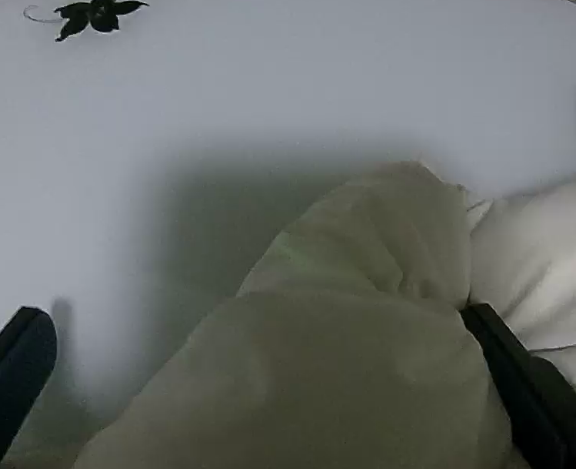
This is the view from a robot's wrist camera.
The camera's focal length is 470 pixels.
Q1. Pixel x=0, y=33 closer than pixel x=540, y=309? Answer yes or no.
A1. No

Q2. Is the camera more than 100 mm away from the white table at x=264, y=57? Answer yes or no.
A2. Yes

Q3. Depth estimate for pixel x=498, y=354, please. Answer in millimetres.
A3. Approx. 90 mm

Q4. Tell me the distance from the viewpoint to pixel x=534, y=301. Answer in millimetres.
A4. Approx. 122 mm

Q5. Let me know the depth of pixel x=457, y=455. Answer in millimetres.
A5. Approx. 71 mm

Q6. Please verify whether the lens is less than 40 mm from pixel x=347, y=365. Answer yes or no.
A6. No

Q7. How far from the camera would you say pixel x=532, y=58 is in millimetres?
A7. Approx. 193 mm

Q8. If you measured straight from the white table at x=264, y=57 to pixel x=457, y=455 with a ruler, what would you get in millimetres?
A8. Approx. 156 mm

